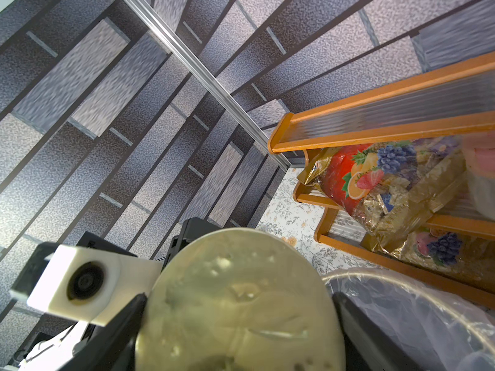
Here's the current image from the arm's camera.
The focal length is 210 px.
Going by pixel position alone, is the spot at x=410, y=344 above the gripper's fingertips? no
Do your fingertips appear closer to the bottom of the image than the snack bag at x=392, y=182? yes
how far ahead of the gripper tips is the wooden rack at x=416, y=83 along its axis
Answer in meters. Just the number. 0.257
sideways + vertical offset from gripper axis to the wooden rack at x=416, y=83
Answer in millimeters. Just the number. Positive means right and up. 246, 80
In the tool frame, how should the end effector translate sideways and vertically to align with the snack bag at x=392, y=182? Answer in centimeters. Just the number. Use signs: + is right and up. 24.4, -5.3
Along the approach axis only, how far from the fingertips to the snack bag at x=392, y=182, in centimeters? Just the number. 23.9
